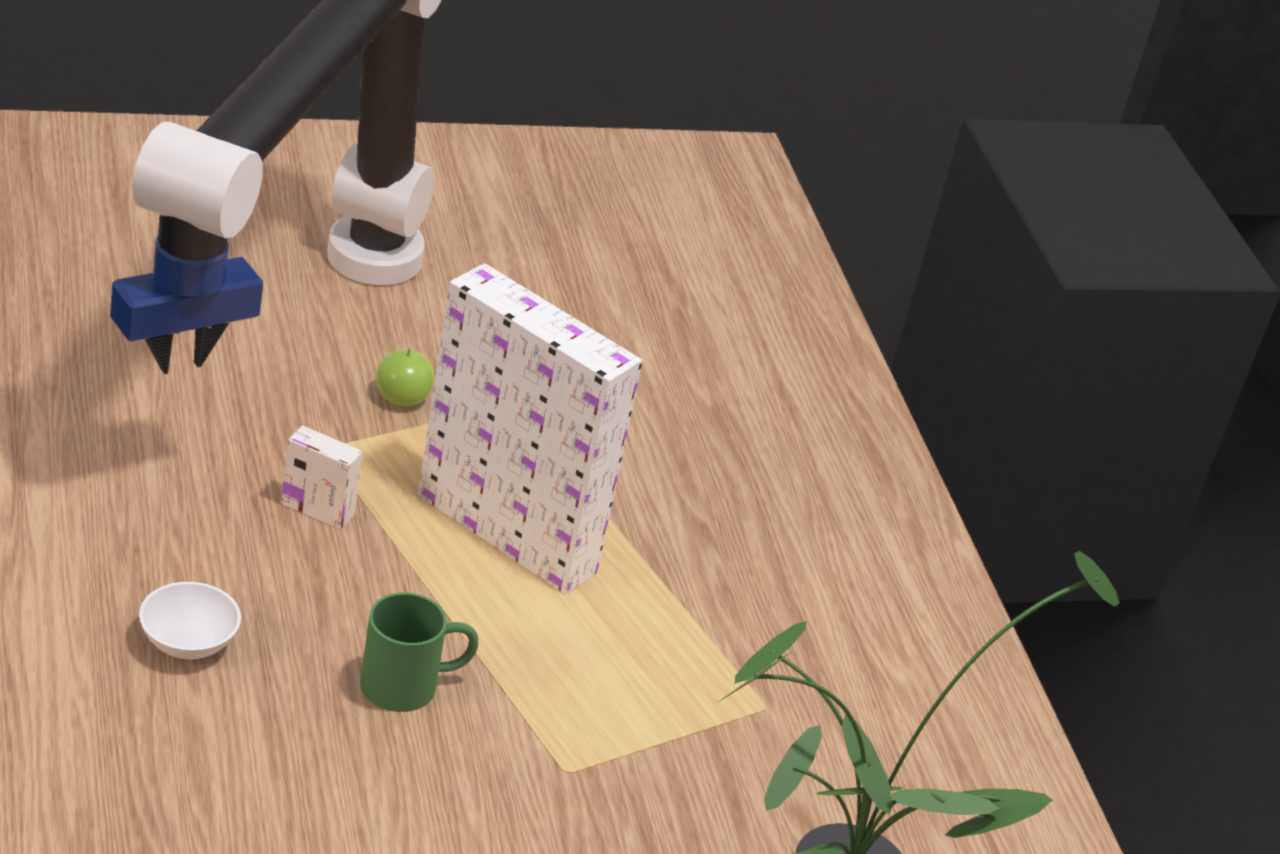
How far from the camera would you say the bowl at (189, 619) is? Answer in a sentence.
The estimated depth of the bowl at (189, 619) from the camera is 2.43 metres.
How far from the camera would you say the mug at (408, 651) is? Answer in a sentence.
The estimated depth of the mug at (408, 651) from the camera is 2.34 metres.
How far from the camera would you say the point at (751, 664) is? Answer in a sentence.
The estimated depth of the point at (751, 664) from the camera is 2.13 metres.
How far from the camera would you say the box at (527, 426) is? Answer in a sentence.
The estimated depth of the box at (527, 426) from the camera is 2.49 metres.
How far from the camera would you say the point at (819, 164) is? Answer in a sentence.
The estimated depth of the point at (819, 164) from the camera is 4.97 metres.
